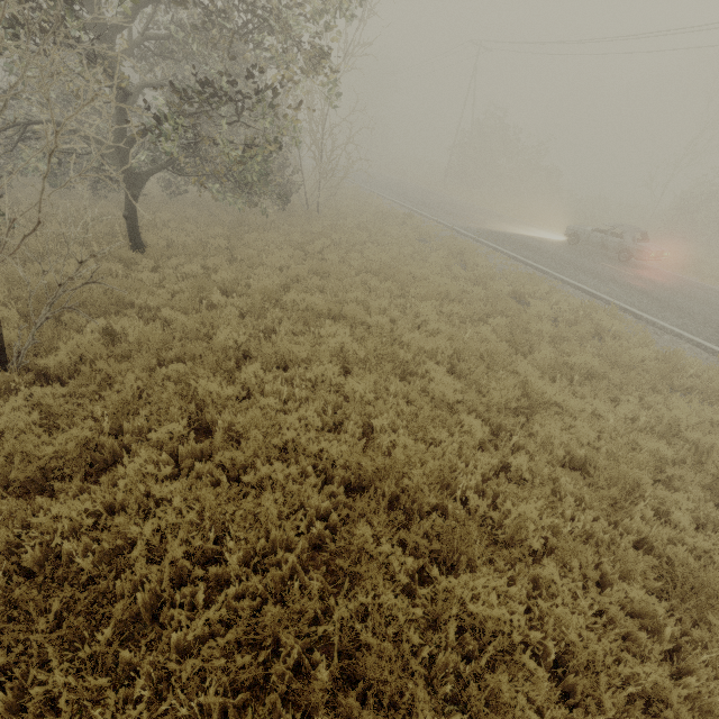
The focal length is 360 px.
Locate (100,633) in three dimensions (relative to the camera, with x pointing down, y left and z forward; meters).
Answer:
(2.16, 2.05, 2.84)

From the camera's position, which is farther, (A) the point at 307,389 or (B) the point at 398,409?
(A) the point at 307,389

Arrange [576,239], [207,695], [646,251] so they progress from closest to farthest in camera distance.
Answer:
[207,695] < [646,251] < [576,239]

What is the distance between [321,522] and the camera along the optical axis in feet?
13.4

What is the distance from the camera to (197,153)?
10695mm

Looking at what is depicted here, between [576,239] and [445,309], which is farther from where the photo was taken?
[576,239]

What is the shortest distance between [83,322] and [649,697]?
9.92m

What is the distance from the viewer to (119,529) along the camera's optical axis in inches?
145

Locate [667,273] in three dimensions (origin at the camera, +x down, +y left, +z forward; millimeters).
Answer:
(-3836, -13765, 16047)

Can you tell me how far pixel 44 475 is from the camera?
4352 mm

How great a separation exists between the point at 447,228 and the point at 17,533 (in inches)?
786

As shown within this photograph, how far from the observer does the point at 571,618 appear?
3.37m

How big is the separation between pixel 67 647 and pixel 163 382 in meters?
3.46

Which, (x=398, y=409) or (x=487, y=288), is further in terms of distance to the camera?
(x=487, y=288)

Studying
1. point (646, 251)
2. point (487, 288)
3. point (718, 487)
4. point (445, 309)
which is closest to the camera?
point (718, 487)

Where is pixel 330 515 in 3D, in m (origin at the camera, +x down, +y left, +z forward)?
(1.84, 0.34, 4.25)

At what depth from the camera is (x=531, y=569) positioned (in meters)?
3.85

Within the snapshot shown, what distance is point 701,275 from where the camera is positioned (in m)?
17.2
